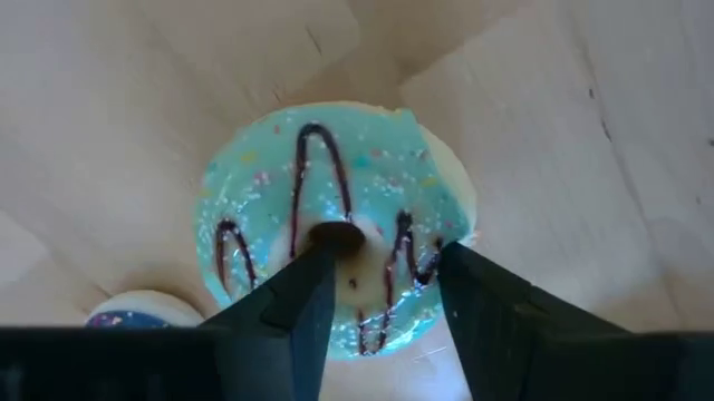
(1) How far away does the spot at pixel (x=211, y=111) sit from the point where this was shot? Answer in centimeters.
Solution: Approximately 11.3 cm.
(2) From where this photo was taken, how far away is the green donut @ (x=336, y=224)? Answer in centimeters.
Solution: I'd estimate 9.5 cm.
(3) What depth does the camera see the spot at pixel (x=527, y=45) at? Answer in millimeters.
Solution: Somewhere near 100 mm.
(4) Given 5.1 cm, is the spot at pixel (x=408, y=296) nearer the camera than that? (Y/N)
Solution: N
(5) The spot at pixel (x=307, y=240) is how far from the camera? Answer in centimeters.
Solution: Estimated at 9.7 cm.
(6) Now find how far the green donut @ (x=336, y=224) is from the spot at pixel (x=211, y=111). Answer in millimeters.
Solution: It's about 56 mm.
